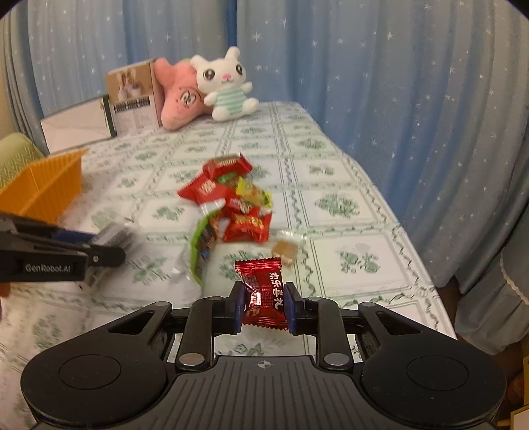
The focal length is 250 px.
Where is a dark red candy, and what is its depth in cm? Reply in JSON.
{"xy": [263, 294], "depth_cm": 13.4}
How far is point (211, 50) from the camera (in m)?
0.60
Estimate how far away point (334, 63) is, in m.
0.63
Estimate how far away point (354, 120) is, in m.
0.75
